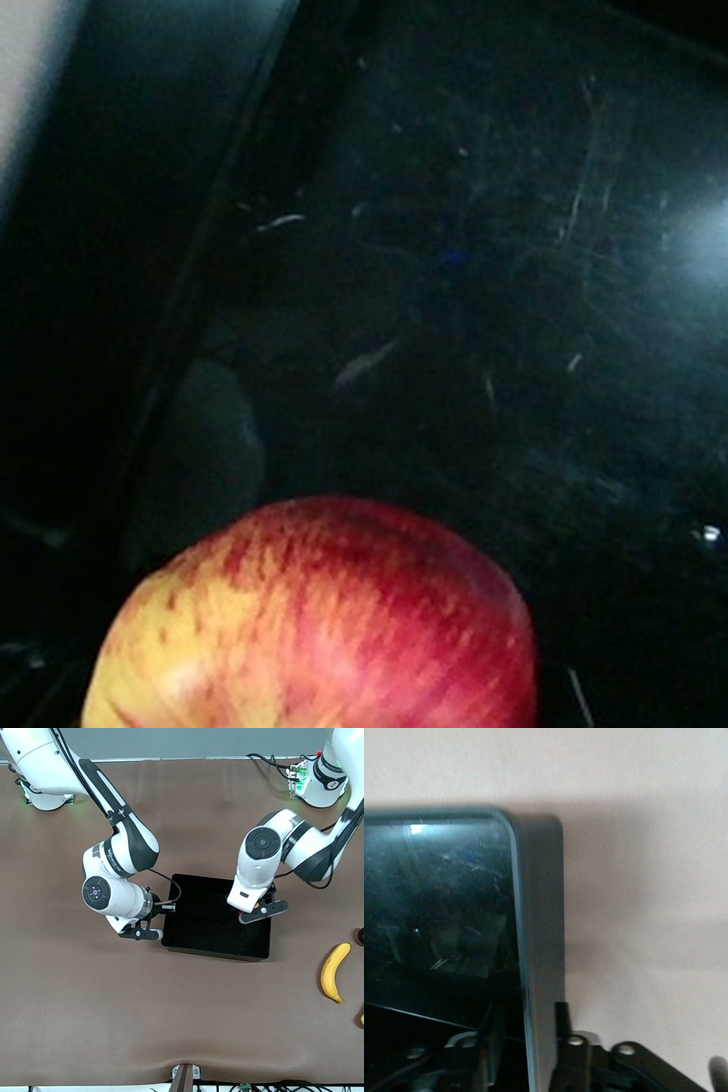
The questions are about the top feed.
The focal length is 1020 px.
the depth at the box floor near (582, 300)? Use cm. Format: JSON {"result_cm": 25.3}
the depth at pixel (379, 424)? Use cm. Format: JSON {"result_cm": 26.2}
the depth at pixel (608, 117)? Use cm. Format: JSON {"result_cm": 24.7}
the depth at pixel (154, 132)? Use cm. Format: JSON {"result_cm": 21.0}
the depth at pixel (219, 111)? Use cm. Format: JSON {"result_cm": 24.4}
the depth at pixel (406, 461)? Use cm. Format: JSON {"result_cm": 26.3}
